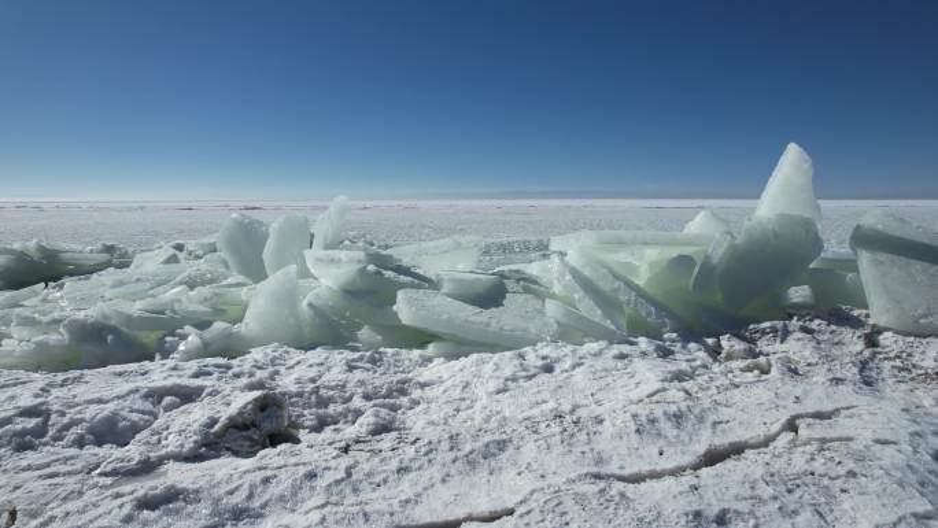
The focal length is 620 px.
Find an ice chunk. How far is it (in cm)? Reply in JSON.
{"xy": [627, 239], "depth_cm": 440.2}
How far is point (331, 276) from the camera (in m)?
4.273
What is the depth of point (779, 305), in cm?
410.1
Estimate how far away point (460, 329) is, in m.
3.611
